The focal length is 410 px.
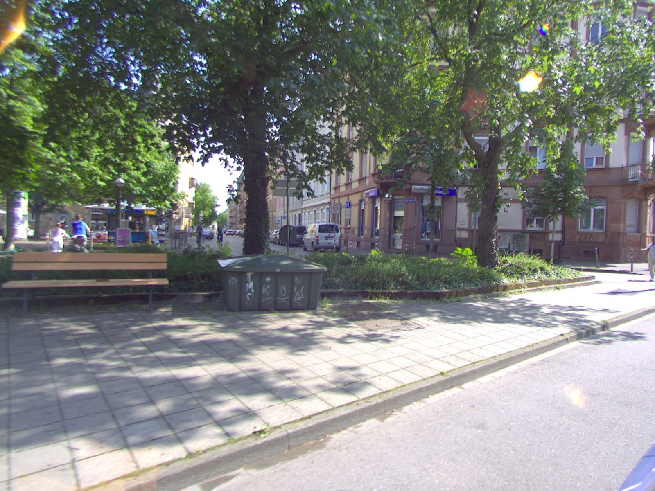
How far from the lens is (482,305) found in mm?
7924

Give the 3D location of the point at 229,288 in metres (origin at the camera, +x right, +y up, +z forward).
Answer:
(-1.53, -0.65, 6.45)

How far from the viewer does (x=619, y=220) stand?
23382mm

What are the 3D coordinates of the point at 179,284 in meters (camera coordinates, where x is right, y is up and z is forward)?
(-2.66, -0.68, 7.46)

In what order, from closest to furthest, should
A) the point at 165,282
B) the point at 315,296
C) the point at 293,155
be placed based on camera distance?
the point at 165,282
the point at 315,296
the point at 293,155

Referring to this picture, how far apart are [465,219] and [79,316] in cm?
2394

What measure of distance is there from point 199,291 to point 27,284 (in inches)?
98.2

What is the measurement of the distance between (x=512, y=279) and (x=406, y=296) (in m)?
4.05

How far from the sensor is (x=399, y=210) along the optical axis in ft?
88.7

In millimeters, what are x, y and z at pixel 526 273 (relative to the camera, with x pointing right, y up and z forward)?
(5583, -738, 11165)

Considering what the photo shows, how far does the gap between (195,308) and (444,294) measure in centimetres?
480

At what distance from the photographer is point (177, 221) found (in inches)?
2119

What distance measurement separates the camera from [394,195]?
27.1 meters

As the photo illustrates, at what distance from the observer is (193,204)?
64568 mm

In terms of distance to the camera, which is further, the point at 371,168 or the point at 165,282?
the point at 371,168

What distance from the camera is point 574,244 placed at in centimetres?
2445

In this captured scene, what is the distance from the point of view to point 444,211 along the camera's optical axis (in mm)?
26144

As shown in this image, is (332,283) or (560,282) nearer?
(332,283)

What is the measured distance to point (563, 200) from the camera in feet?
68.8

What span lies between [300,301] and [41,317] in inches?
145

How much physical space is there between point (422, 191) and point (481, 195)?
46.1 feet

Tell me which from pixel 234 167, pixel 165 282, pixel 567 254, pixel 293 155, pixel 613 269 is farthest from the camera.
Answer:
pixel 567 254

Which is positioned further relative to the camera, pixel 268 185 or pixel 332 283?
pixel 268 185
